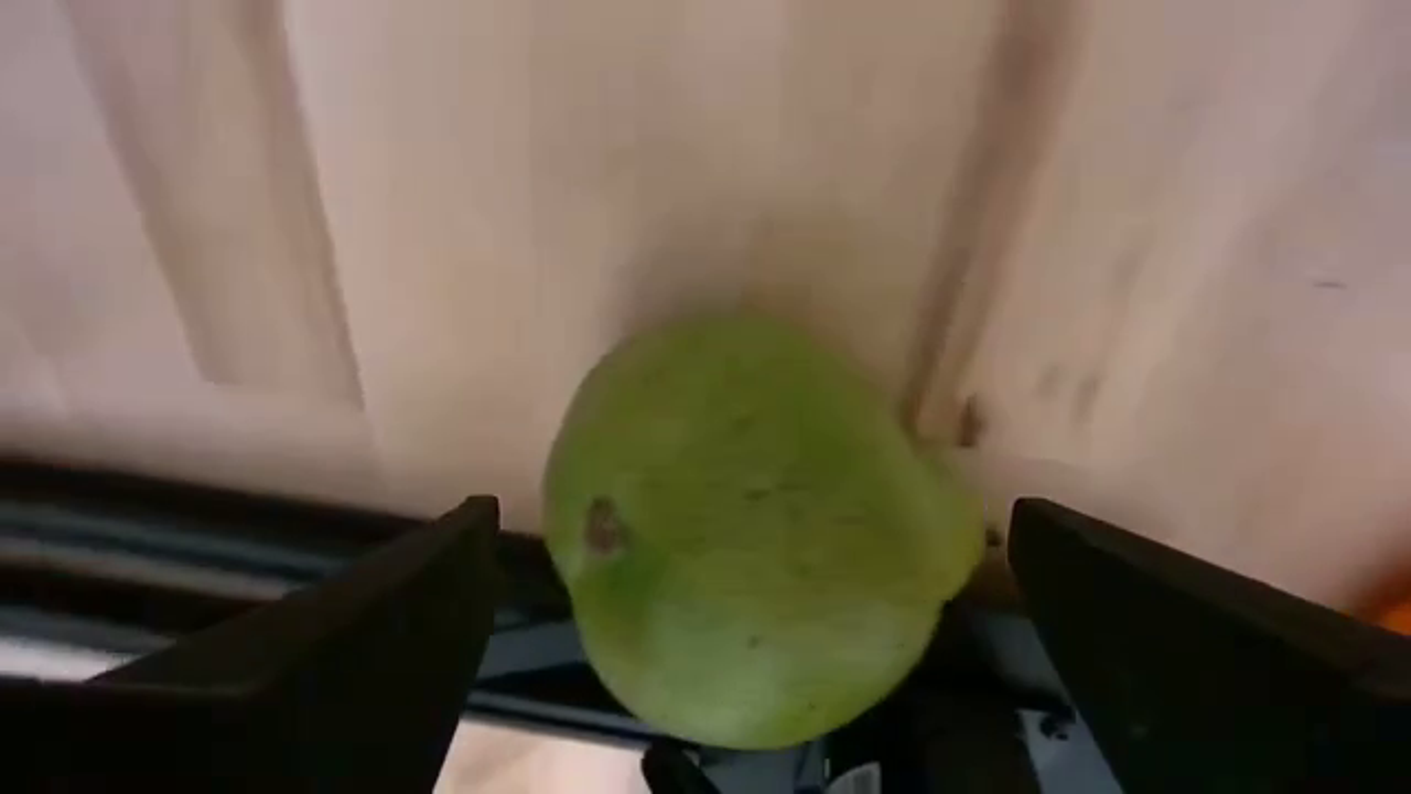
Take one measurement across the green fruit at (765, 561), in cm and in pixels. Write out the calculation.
Physical size: about 7.9 cm
Opposite edges: (588, 375), (889, 691)
Size in pixels = sqrt((889 - 588)^2 + (691 - 375)^2) = 436 px
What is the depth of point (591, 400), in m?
0.134
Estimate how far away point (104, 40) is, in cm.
14.1
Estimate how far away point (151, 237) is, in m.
0.165
